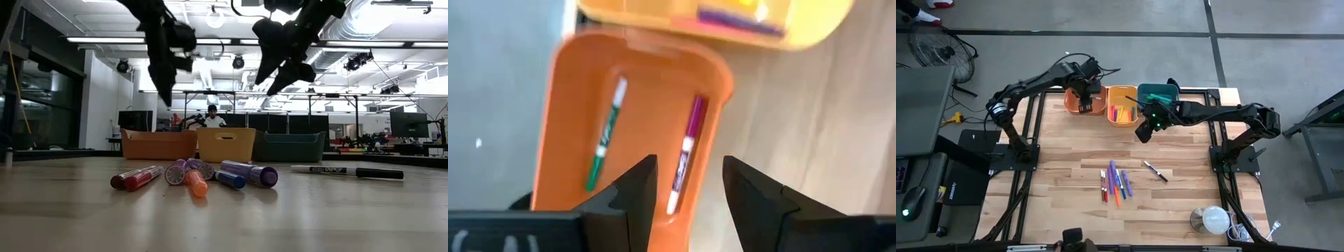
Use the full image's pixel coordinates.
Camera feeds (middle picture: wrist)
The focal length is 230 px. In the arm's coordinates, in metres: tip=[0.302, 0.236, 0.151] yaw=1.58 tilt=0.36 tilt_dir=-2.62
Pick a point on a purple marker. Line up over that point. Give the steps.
Purple marker: pixel (686, 151)
Where the gripper would land: (704, 146)
Error right in the picture ~ -0.021 m
Error up in the picture ~ -0.010 m
Picture right, in the arm's axes = (cos(yaw), sin(yaw)) = (cos(1.58), sin(1.58)) = (-0.009, 1.000)
Picture up, in the arm's axes = (-sin(yaw), cos(yaw)) = (-1.000, -0.009)
Move = error right * picture right + error up * picture up = -0.021 * (-0.009, 1.000) + (-0.010) * (-1.000, -0.009) = (0.010, -0.021) m
Target = tip + move = (0.302, 0.236) + (0.010, -0.021) = (0.312, 0.215) m
Length of the move = sqrt(0.010**2 + (-0.021)**2) = 0.023 m
Lined up to begin with (within 0.02 m)? 0.023 >= 0.02, so no
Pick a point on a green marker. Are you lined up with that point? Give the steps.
Green marker: pixel (604, 137)
Where the gripper would land: (704, 146)
Error right in the picture ~ -0.110 m
Error up in the picture ~ 0.005 m
Picture right, in the arm's axes = (cos(yaw), sin(yaw)) = (cos(1.58), sin(1.58)) = (-0.009, 1.000)
Picture up, in the arm's axes = (-sin(yaw), cos(yaw)) = (-1.000, -0.009)
Move = error right * picture right + error up * picture up = -0.110 * (-0.009, 1.000) + 0.005 * (-1.000, -0.009) = (-0.004, -0.110) m
Target = tip + move = (0.302, 0.236) + (-0.004, -0.110) = (0.298, 0.126) m
Length of the move = sqrt((-0.004)**2 + (-0.110)**2) = 0.110 m
Lined up (within 0.02 m)? 0.110 >= 0.02, so no
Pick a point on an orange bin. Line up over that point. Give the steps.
Orange bin: pixel (573, 105)
Where the gripper would land: (704, 146)
Error right in the picture ~ -0.120 m
Error up in the picture ~ 0.037 m
Picture right, in the arm's axes = (cos(yaw), sin(yaw)) = (cos(1.58), sin(1.58)) = (-0.009, 1.000)
Picture up, in the arm's axes = (-sin(yaw), cos(yaw)) = (-1.000, -0.009)
Move = error right * picture right + error up * picture up = -0.120 * (-0.009, 1.000) + 0.037 * (-1.000, -0.009) = (-0.036, -0.120) m
Target = tip + move = (0.302, 0.236) + (-0.036, -0.120) = (0.266, 0.116) m
Length of the move = sqrt((-0.036)**2 + (-0.120)**2) = 0.125 m
Lined up to begin with (within 0.02 m)? 0.125 >= 0.02, so no
